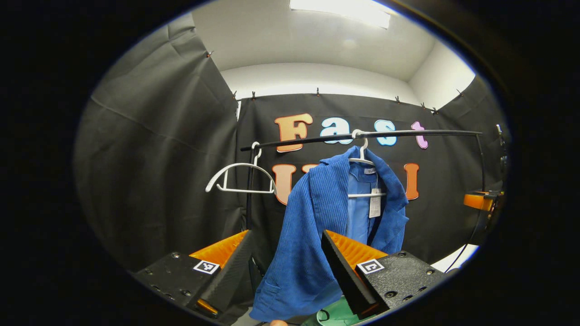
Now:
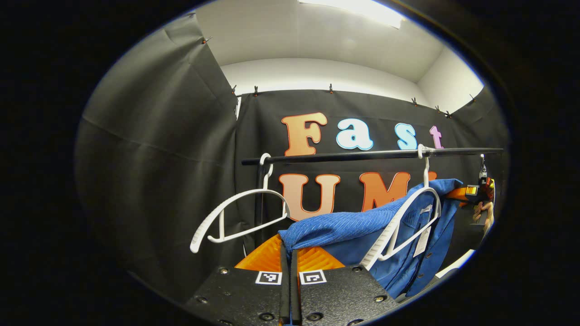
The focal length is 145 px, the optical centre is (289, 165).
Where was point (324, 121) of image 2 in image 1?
[310, 120]
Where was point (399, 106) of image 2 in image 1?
[381, 104]
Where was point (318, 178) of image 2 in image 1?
[304, 167]
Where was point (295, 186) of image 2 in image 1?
[285, 175]
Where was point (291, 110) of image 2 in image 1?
[282, 112]
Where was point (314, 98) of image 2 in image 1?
[302, 101]
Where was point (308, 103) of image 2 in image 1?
[297, 105]
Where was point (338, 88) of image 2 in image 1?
[324, 91]
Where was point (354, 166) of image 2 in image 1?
hidden
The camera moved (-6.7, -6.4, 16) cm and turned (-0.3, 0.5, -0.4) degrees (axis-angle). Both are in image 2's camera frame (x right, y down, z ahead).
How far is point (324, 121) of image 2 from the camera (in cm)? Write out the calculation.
Match in image 1: (310, 120)
Lens distortion: too large to triangulate
Depth by eye ≈ 84.2 cm
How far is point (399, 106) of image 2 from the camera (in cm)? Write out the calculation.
Match in image 1: (381, 104)
Lens distortion: too large to triangulate
Depth by eye ≈ 73.6 cm
